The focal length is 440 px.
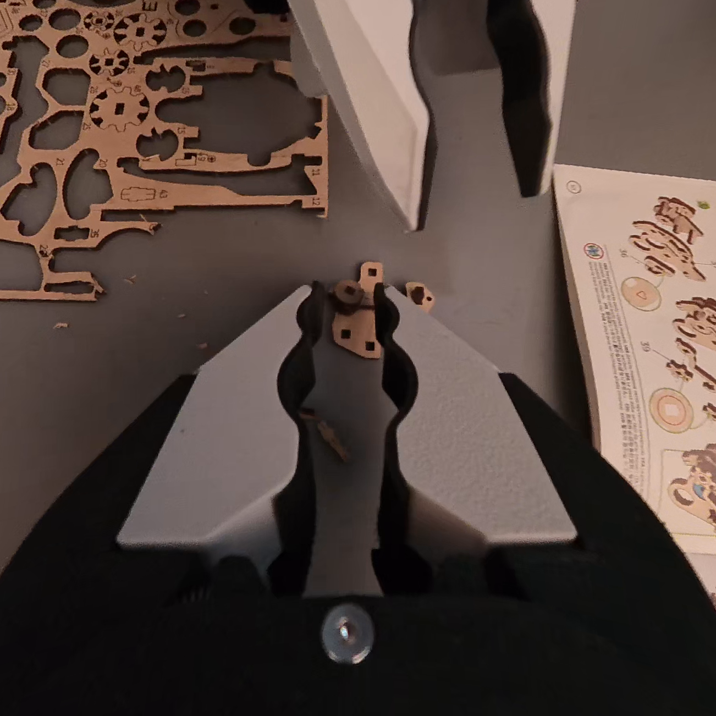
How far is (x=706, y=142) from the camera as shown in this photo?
19.7 centimetres

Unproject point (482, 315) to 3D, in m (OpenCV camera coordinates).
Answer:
(0.048, -0.018, 0.171)

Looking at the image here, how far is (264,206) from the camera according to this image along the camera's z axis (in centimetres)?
17.3

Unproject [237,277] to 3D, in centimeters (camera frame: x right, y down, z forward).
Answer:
(-4.6, -3.2, 16.6)

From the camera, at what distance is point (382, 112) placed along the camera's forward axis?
10.0 cm

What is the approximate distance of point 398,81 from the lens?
96mm

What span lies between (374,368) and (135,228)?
0.347ft

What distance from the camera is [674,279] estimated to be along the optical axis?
172mm

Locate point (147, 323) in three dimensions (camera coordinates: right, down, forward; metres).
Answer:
(-0.076, -0.014, 0.160)

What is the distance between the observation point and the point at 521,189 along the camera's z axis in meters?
0.134

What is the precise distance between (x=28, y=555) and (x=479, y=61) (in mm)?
165

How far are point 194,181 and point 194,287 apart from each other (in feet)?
0.152

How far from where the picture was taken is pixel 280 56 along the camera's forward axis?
190 mm

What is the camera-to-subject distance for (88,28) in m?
0.184

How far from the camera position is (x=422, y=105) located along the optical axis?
9.9 centimetres

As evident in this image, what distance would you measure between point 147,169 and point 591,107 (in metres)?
0.199
